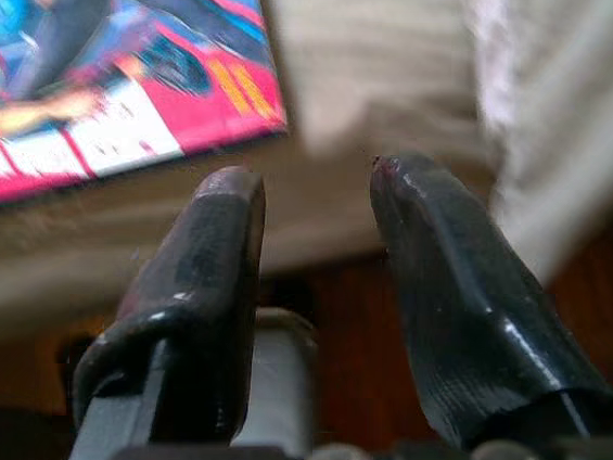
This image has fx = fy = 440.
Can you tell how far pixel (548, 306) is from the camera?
around 6.1 cm
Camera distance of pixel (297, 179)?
around 21.4 cm
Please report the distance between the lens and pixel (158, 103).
around 20.0 cm
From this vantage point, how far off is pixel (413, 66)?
around 20.1 cm
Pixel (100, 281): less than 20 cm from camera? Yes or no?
no
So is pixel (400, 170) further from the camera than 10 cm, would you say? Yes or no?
no
